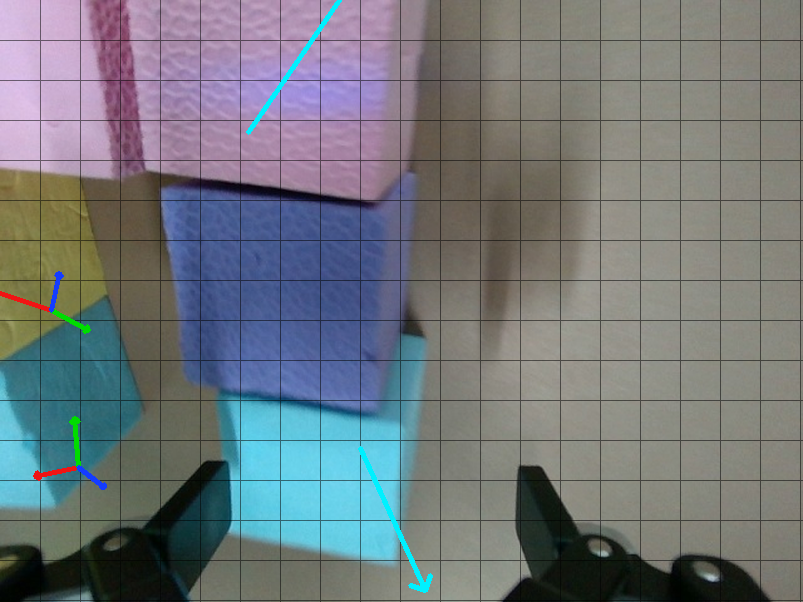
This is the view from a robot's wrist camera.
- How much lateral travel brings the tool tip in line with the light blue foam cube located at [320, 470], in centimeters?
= left 1.7
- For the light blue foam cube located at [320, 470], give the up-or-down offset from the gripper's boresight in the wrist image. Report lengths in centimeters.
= up 1.0
